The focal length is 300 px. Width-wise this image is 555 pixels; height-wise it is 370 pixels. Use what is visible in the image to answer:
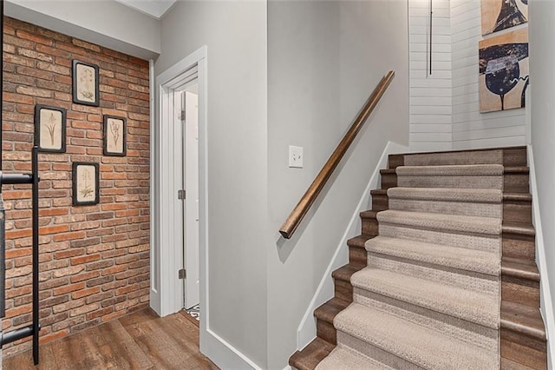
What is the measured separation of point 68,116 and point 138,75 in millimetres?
725

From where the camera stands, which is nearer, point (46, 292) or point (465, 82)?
point (46, 292)

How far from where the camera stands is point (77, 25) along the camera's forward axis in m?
2.21

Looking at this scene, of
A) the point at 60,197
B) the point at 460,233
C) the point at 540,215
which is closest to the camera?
the point at 540,215

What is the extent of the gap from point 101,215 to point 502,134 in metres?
4.02

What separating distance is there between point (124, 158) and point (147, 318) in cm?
140

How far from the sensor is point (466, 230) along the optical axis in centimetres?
187

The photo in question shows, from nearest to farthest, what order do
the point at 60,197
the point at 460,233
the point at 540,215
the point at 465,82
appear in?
the point at 540,215
the point at 460,233
the point at 60,197
the point at 465,82

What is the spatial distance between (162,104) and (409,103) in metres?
2.68

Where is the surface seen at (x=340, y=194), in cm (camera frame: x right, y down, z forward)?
(45, 7, 217)

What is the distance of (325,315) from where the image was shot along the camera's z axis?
183cm

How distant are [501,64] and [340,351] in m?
3.32

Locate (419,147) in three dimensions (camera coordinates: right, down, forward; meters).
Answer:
(1.66, -0.44, 3.56)

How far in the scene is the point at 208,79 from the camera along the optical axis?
81.4 inches

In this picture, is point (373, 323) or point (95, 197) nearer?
point (373, 323)

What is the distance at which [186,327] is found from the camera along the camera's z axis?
2471 mm

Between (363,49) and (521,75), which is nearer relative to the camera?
(363,49)

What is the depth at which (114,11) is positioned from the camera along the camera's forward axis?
7.86 ft

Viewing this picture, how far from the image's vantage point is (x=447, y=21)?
141 inches

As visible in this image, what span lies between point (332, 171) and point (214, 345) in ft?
4.54

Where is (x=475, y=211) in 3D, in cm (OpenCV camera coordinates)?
(132, 18, 202)

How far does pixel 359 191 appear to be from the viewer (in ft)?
8.00

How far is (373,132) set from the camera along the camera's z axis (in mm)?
2691
